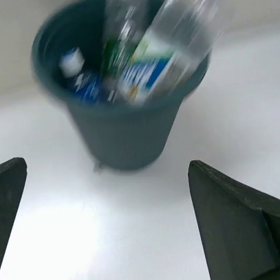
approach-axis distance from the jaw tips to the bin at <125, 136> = 148 millimetres
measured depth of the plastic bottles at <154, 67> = 295 millimetres
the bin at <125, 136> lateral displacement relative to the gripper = Right by 18 millimetres
